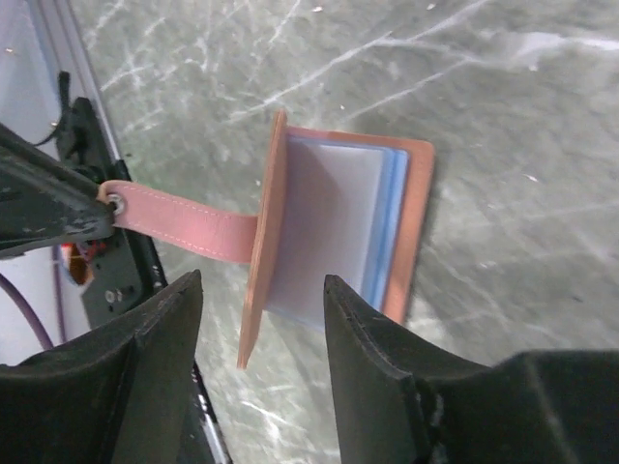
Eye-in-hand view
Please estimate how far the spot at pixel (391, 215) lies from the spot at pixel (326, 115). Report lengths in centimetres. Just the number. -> 6.5
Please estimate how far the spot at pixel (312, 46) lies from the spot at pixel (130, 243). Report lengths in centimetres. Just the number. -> 20.5
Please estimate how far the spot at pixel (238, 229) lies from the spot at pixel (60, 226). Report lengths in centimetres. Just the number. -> 7.0
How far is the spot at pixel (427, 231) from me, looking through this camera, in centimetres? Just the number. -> 19.0
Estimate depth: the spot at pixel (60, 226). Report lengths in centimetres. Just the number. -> 15.7
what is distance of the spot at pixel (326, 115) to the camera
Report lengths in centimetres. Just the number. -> 21.9
